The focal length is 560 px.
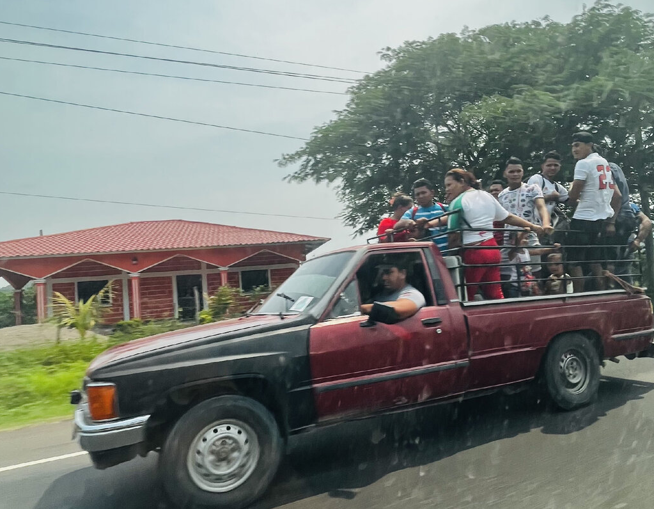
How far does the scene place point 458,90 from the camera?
57.5ft

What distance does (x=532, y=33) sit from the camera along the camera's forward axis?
1758 centimetres

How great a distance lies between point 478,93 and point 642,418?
46.6 feet

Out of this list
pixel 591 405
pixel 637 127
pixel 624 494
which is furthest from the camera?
pixel 637 127

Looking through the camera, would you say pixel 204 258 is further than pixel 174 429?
Yes

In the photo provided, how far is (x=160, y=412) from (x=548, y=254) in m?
4.42

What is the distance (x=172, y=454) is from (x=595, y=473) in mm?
2807

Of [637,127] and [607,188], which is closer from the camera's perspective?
[607,188]

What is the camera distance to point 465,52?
1722cm

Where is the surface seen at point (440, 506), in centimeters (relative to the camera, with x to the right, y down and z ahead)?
(70, 155, 345)

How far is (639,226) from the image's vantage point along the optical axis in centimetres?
690

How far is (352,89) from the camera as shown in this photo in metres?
19.0

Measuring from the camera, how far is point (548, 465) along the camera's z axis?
3.98 metres

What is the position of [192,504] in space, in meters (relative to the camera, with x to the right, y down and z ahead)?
(-0.85, 1.58, 3.52)

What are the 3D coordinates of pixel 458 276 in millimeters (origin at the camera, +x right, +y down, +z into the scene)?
(1157, 195, 4966)

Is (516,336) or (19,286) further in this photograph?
(19,286)

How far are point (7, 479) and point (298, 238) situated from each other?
19541 millimetres

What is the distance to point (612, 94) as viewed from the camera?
15.6 meters

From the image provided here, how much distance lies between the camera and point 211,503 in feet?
11.7

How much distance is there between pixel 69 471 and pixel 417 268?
11.3 ft

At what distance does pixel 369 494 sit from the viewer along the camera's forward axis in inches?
145

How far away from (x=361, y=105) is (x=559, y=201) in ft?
38.3

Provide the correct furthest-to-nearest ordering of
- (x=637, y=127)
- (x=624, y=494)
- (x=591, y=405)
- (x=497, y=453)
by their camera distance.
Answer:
(x=637, y=127) > (x=591, y=405) > (x=497, y=453) > (x=624, y=494)
